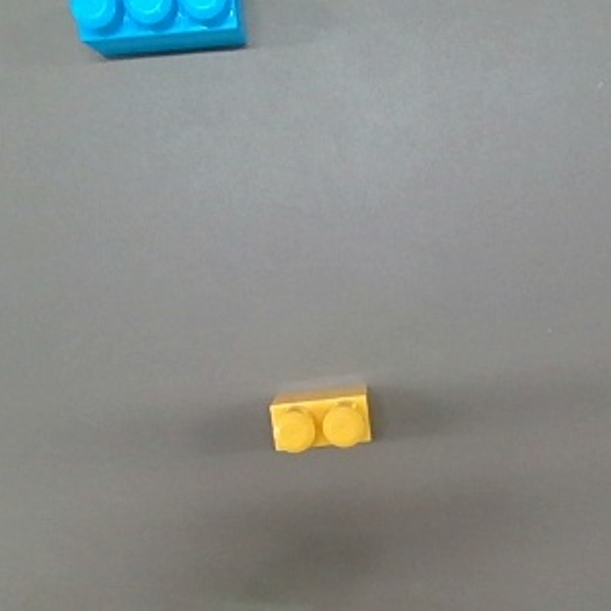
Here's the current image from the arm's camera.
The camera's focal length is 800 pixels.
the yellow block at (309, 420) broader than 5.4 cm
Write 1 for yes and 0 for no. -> 0
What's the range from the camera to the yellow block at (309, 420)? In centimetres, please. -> approx. 51.1 cm
